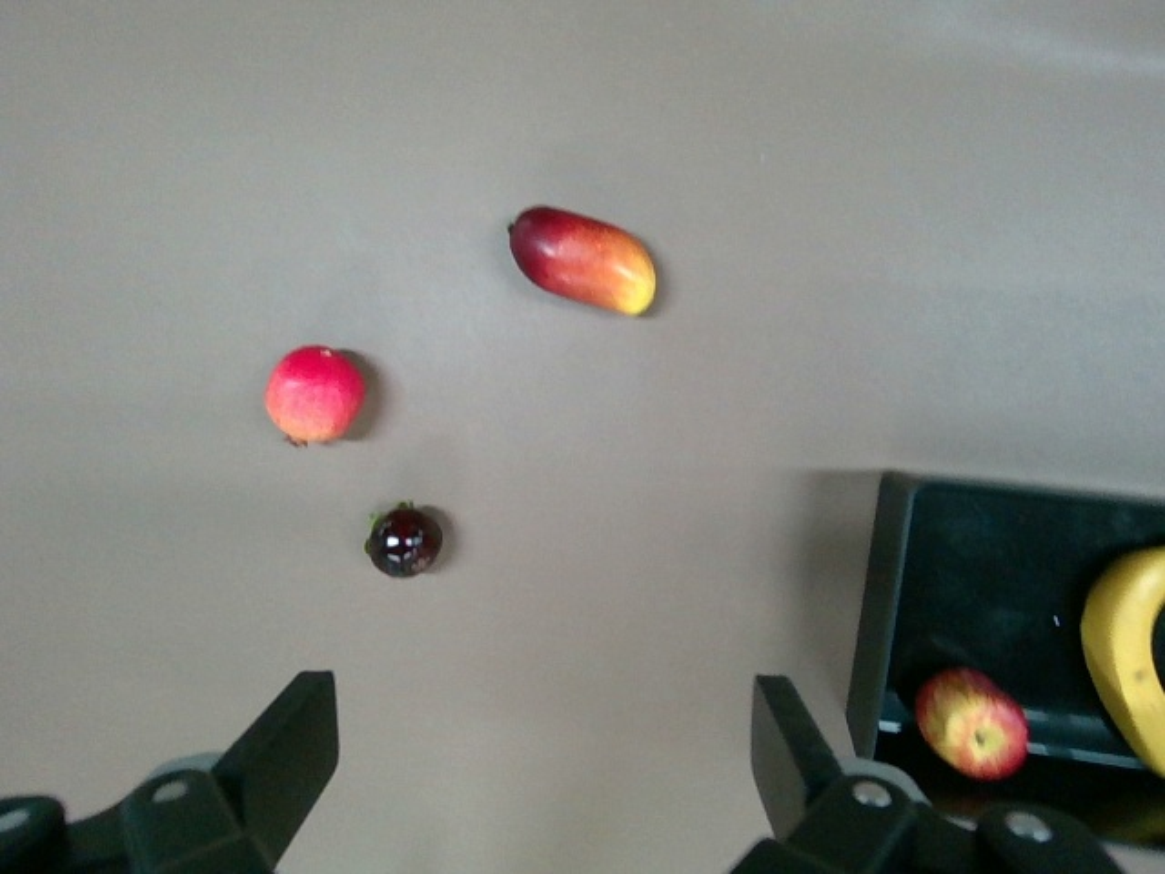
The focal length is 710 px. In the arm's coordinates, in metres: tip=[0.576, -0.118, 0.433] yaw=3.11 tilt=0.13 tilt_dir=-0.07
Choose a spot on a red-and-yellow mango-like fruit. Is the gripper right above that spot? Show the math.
Red-and-yellow mango-like fruit: at (583, 261)
Going straight down, the gripper lands at: (645, 475)
Offset right in the image ≈ -0.041 m
Offset up in the image ≈ 0.168 m
Image right, in the arm's axes = (cos(yaw), sin(yaw)) = (cos(3.11), sin(3.11)) = (-1.000, 0.032)
Image up, in the arm's axes = (-sin(yaw), cos(yaw)) = (-0.032, -1.000)
Move = offset right * image right + offset up * image up = -0.041 * (-1.000, 0.032) + 0.168 * (-0.032, -1.000) = (0.036, -0.169) m
New position = tip + move = (0.576, -0.118) + (0.036, -0.169) = (0.612, -0.287) m
Length of the move = sqrt(0.036^2 + (-0.169)^2) = 0.173 m
Lined up (within 0.02 m)? 0.173 >= 0.02, so no
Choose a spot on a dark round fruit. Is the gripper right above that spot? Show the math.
Dark round fruit: at (405, 543)
Going straight down, the gripper lands at: (645, 475)
Offset right in the image ≈ -0.195 m
Offset up in the image ≈ -0.051 m
Image right, in the arm's axes = (cos(yaw), sin(yaw)) = (cos(3.11), sin(3.11)) = (-1.000, 0.032)
Image up, in the arm's axes = (-sin(yaw), cos(yaw)) = (-0.032, -1.000)
Move = offset right * image right + offset up * image up = -0.195 * (-1.000, 0.032) + (-0.051) * (-0.032, -1.000) = (0.197, 0.045) m
New position = tip + move = (0.576, -0.118) + (0.197, 0.045) = (0.773, -0.073) m
Length of the move = sqrt(0.197^2 + 0.045^2) = 0.202 m
Lined up (within 0.02 m)? 0.202 >= 0.02, so no
